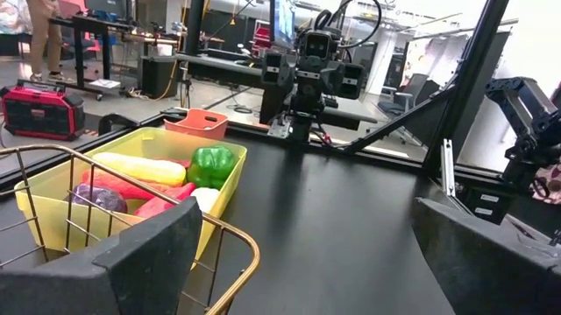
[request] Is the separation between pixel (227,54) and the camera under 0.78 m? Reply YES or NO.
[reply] NO
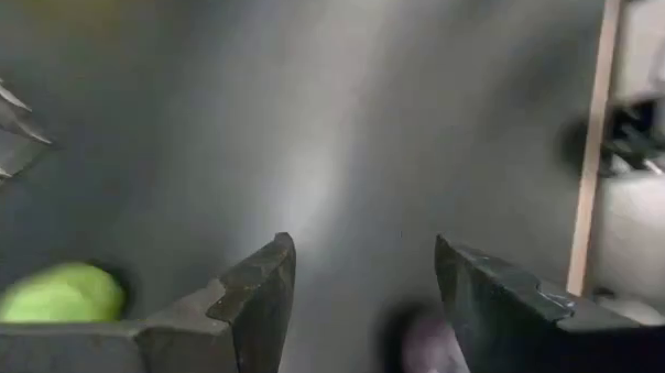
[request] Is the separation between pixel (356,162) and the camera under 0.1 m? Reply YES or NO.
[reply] NO
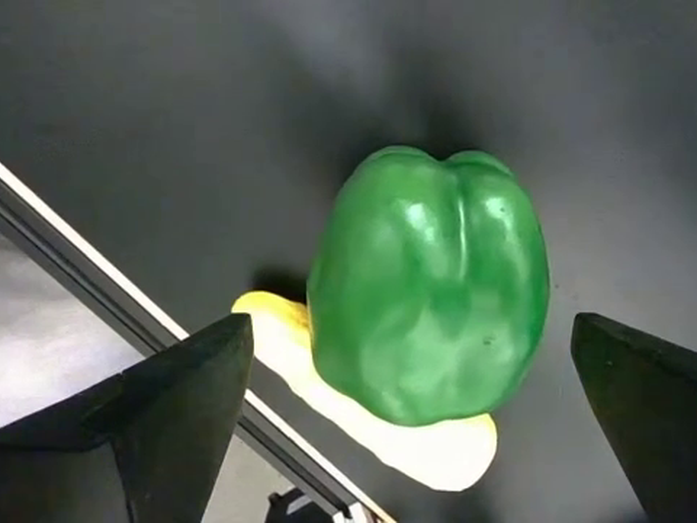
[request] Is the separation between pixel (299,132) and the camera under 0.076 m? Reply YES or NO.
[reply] NO
